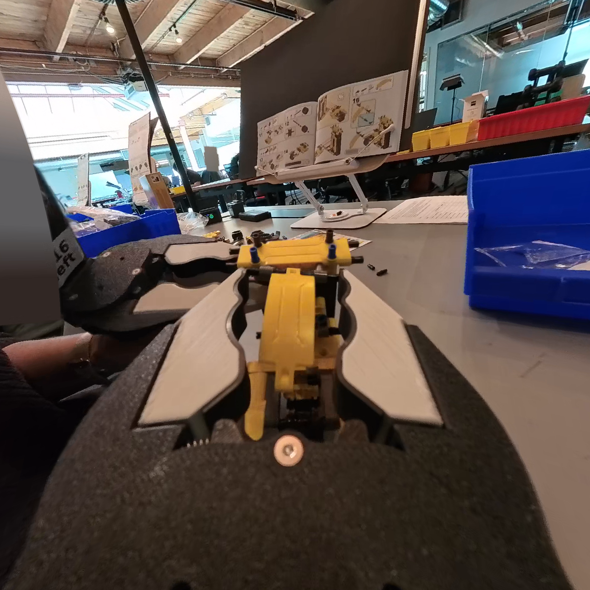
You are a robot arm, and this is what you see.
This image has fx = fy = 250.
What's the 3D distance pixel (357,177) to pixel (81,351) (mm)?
2310
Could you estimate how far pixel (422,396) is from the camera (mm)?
68
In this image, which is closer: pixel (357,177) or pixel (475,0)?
pixel (357,177)
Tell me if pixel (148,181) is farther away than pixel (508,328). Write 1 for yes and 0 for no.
1
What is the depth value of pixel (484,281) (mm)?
223
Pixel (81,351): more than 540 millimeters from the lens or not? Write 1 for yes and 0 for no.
0
